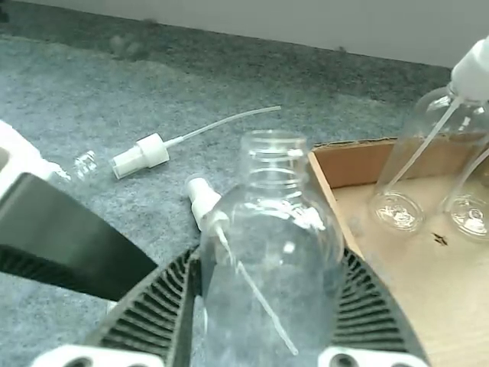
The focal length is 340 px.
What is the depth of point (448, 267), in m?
0.221
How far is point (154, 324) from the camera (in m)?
0.086
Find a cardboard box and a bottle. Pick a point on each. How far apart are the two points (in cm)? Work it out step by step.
Cardboard box: at (437, 280), depth ≈ 21.4 cm
Bottle: at (442, 137), depth ≈ 18.0 cm
Gap across the image ≈ 8.6 cm
Depth gap = 21.4 - 18.0 = 3.4 cm
Distance = √(gap across the image² + depth gap²) = √(8.6² + 3.4²) = 9.2 cm
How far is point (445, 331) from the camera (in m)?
0.193
